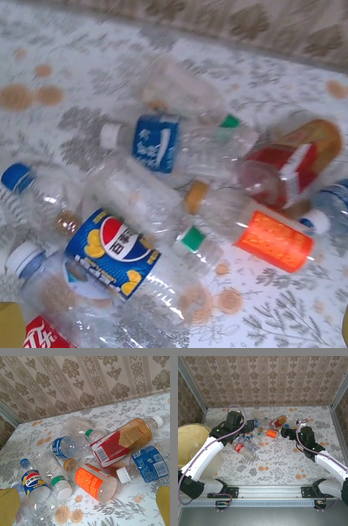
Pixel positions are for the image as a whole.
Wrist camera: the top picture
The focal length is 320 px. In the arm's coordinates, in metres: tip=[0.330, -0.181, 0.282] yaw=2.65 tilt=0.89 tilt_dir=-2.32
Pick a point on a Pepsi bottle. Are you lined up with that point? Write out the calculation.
Pepsi bottle: pixel (112, 251)
Going straight down, the gripper lands at: (107, 328)
Offset right in the picture: about -0.004 m
Offset up in the picture: about 0.065 m
Picture right, in the arm's axes = (cos(yaw), sin(yaw)) = (cos(2.65), sin(2.65)) = (-0.882, 0.472)
Picture up, in the arm's axes = (-sin(yaw), cos(yaw)) = (-0.472, -0.882)
Move = offset right * picture right + offset up * picture up = -0.004 * (-0.882, 0.472) + 0.065 * (-0.472, -0.882) = (-0.027, -0.059) m
Target = tip + move = (0.330, -0.181) + (-0.027, -0.059) = (0.303, -0.240) m
Distance to move = sqrt((-0.027)^2 + (-0.059)^2) = 0.065 m
Lined up (within 0.02 m)? 0.065 >= 0.02, so no
